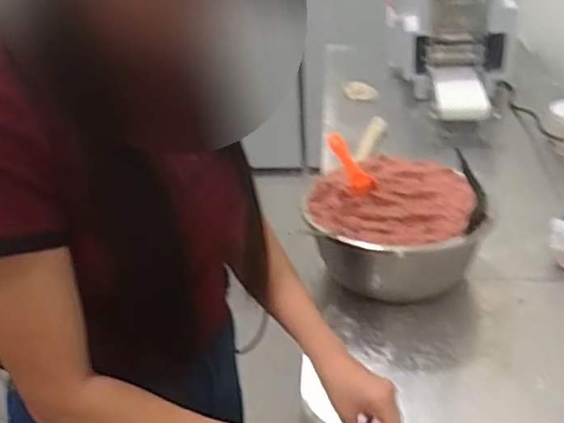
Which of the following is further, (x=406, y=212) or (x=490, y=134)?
(x=490, y=134)

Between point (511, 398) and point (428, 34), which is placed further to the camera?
point (428, 34)

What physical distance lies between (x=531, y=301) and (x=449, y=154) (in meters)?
0.493

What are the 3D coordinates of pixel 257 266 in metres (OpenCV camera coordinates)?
(-0.031, 0.069, 0.797)

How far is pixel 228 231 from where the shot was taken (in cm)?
76.1

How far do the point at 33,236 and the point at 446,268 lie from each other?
2.028 feet

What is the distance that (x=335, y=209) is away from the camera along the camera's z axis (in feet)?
3.194

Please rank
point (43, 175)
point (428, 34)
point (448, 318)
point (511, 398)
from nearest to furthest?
point (43, 175) → point (511, 398) → point (448, 318) → point (428, 34)

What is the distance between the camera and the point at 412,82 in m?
1.711

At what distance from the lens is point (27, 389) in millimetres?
577

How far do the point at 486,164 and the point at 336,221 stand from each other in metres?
0.518

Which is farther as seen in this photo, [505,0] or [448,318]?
[505,0]

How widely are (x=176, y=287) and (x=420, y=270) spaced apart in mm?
463

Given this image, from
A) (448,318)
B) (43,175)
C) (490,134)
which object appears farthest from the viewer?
(490,134)

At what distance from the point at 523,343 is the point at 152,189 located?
0.593m

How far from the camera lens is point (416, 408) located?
0.800 m

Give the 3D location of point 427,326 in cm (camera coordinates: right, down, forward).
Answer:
(21.3, 16.8, 92.8)

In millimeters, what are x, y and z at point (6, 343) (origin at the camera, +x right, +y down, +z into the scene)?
(-238, 114, 549)

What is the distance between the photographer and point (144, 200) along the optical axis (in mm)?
564

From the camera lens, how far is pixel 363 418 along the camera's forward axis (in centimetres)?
73.0

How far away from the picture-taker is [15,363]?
55.8 centimetres

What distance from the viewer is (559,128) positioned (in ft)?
4.527

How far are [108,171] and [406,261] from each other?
548 mm
